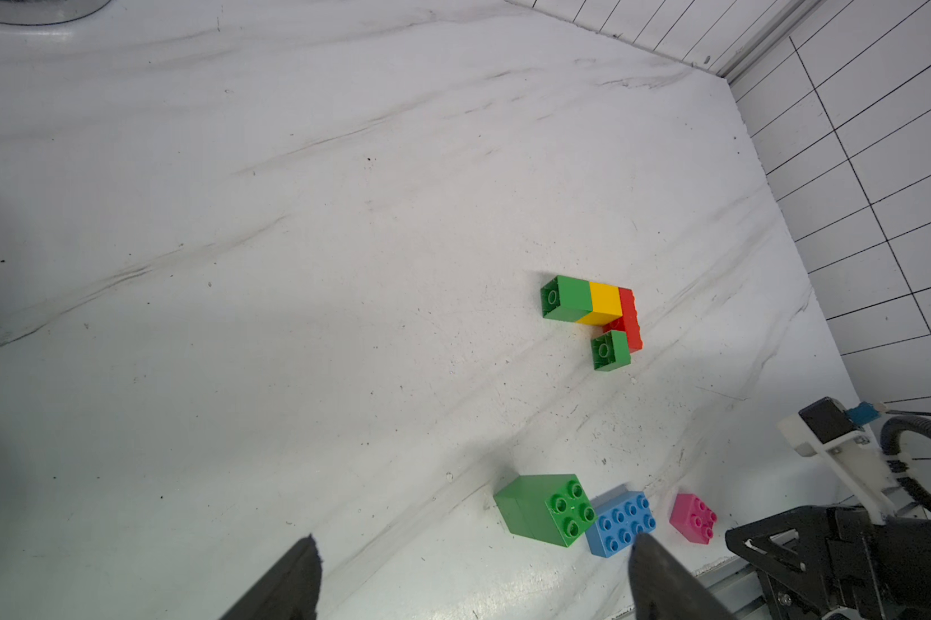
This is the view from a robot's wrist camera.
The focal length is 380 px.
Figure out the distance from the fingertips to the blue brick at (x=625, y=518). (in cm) I estimate 29.5 cm.
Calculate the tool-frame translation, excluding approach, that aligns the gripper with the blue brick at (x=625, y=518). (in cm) The sideways and vertical offset from the gripper's axis to the blue brick at (x=625, y=518) is 14.6 cm right and 19.4 cm down.
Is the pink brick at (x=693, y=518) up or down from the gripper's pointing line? In the gripper frame, the vertical direction toward the pink brick at (x=693, y=518) is down.
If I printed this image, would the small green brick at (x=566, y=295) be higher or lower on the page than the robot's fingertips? The small green brick at (x=566, y=295) is higher in the image.
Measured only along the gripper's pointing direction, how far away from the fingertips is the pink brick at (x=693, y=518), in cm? It's 18.6 cm.
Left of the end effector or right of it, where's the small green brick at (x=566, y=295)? Pretty sure it's right.
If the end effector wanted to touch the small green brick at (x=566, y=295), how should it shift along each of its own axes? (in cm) The gripper should go 10.3 cm right, 4.1 cm down and 27.9 cm forward.
